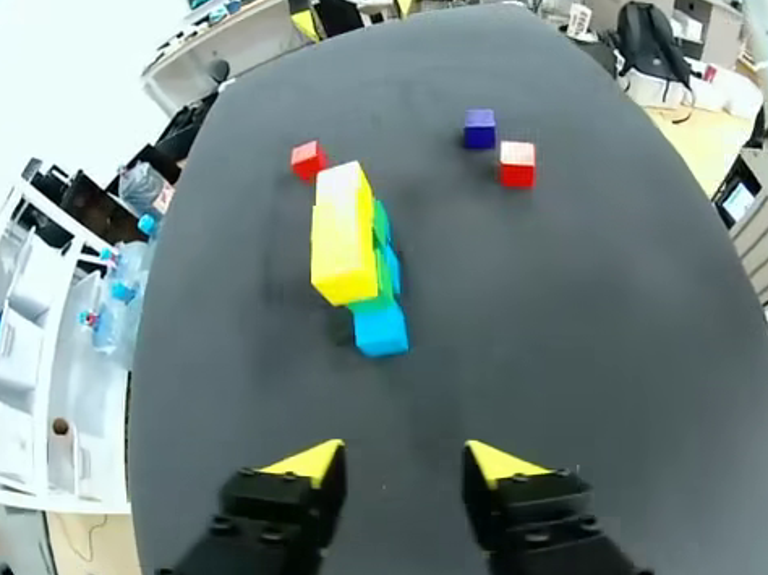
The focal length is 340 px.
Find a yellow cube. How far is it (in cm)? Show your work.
Location: (342, 240)
Edges: (344, 209), (344, 303)
Size in pixels = 303 - 209 = 94 px
Real size ≈ 5.8 cm
Distance = focal length · real size / size in pixels = 340 · 5.8 / 94 = 21.0 cm
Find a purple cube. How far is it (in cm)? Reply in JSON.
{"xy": [478, 135], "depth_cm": 29.6}
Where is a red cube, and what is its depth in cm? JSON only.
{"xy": [514, 154], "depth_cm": 26.3}
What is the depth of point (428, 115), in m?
0.350
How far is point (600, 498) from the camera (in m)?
0.182
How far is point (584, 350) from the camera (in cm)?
22.3
